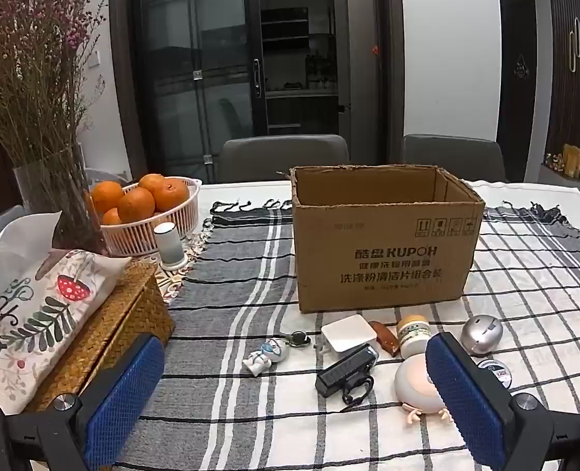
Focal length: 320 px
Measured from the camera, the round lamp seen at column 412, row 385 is 26cm away.
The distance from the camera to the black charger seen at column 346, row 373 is 29cm.
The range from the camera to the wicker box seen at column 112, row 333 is 26cm.
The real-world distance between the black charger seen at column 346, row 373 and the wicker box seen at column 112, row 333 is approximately 23cm.
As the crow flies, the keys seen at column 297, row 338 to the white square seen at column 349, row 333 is 6cm.
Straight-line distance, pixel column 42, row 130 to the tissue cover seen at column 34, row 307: 26cm.
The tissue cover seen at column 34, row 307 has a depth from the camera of 22cm.
